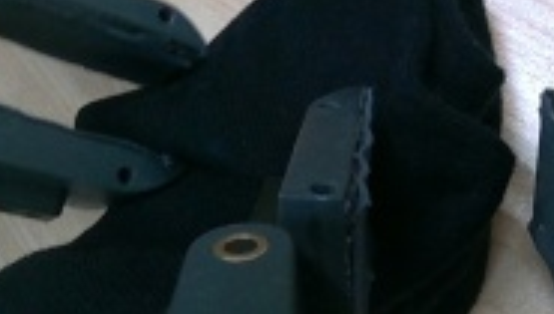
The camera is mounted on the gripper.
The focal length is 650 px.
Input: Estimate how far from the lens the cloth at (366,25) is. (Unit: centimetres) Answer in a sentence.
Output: Measured from the camera, the cloth at (366,25) is 10.9 centimetres away.
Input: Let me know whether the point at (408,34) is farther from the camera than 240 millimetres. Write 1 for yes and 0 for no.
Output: 0
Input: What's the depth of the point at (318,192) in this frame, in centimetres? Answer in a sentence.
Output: The point at (318,192) appears at a camera distance of 7.0 centimetres.
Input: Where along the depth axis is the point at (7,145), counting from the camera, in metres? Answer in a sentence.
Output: The distance from the camera to the point at (7,145) is 0.121 metres.
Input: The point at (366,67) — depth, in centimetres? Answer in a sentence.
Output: The camera sees the point at (366,67) at a depth of 10.6 centimetres.
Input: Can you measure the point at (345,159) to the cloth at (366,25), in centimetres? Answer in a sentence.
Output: The distance separating the point at (345,159) and the cloth at (366,25) is roughly 4.1 centimetres.
